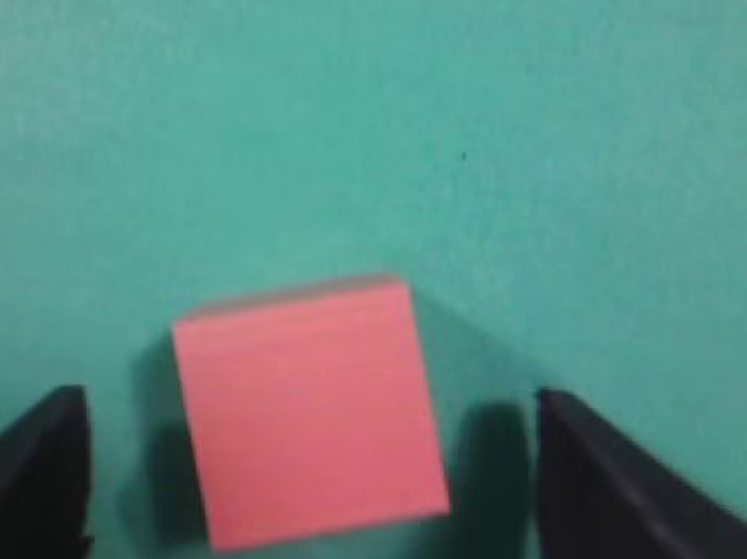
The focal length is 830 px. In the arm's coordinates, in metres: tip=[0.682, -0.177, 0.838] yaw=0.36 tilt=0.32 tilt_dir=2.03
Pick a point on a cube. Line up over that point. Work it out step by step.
Cube: pixel (307, 410)
Where the gripper would land: (307, 389)
Offset right in the picture ≈ 0.000 m
Offset up in the picture ≈ 0.001 m
Picture right, in the arm's axes = (cos(yaw), sin(yaw)) = (cos(0.36), sin(0.36)) = (0.936, 0.352)
Picture up, in the arm's axes = (-sin(yaw), cos(yaw)) = (-0.352, 0.936)
Move = offset right · picture right + offset up · picture up = 0.000 · (0.936, 0.352) + 0.001 · (-0.352, 0.936) = (0.000, 0.001) m
New position = tip + move = (0.682, -0.177) + (0.000, 0.001) = (0.682, -0.176) m
Length of the move = √(0.000² + 0.001²) = 0.001 m
Lined up before the move (within 0.02 m)? 0.001 < 0.02, so yes
